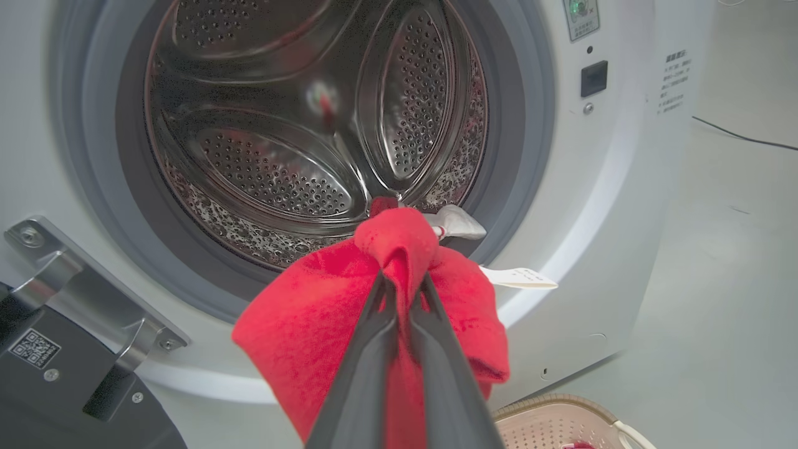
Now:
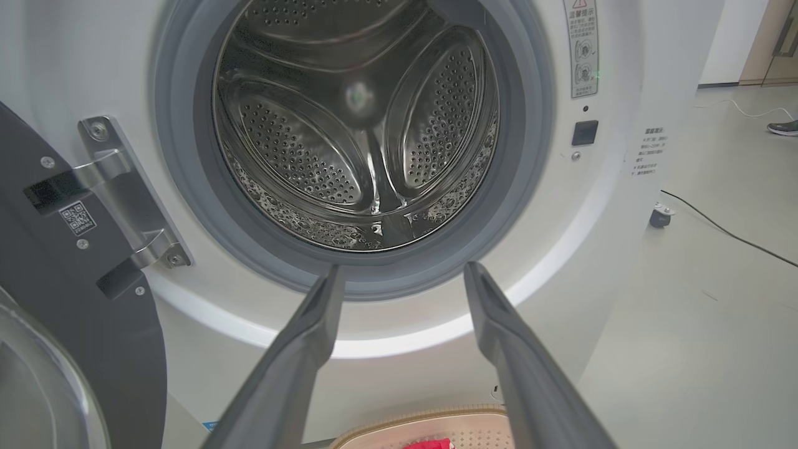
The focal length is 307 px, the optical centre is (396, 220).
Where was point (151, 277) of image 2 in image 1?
[149, 370]
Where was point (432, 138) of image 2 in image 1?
[411, 120]
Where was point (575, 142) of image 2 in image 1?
[584, 92]
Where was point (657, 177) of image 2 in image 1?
[680, 107]
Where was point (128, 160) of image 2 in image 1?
[76, 258]
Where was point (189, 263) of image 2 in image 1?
[185, 343]
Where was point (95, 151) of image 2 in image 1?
[36, 259]
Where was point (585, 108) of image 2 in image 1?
[589, 50]
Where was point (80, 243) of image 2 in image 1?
[48, 375]
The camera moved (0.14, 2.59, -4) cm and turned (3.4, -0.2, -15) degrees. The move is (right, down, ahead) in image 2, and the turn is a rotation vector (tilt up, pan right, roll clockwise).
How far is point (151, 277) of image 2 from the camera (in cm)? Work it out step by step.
Same point in image 1: (149, 370)
Lens distortion: small
Without the rotation = (149, 370) rotated by (-3.4, 0.2, 15) degrees = (111, 321)
Shift in y = 321 - 277 = 44 px
Pixels from centre = 321 - 220 = 101 px
Depth = (focal length * move down - pixels from centre * move ahead) / shift = (307 * 2.59 - 101 * (-4)) / 44 = (795.13 - (-404)) / 44 = 1199.13 / 44 = 27.3 cm
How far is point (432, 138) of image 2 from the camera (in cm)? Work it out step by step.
Same point in image 1: (411, 120)
Lens distortion: small
Without the rotation = (411, 120) rotated by (-3.4, 0.2, 15) degrees = (434, 147)
Shift in y = 147 - 138 = 9 px, too small to triangulate
Depth ~ 57.8 cm
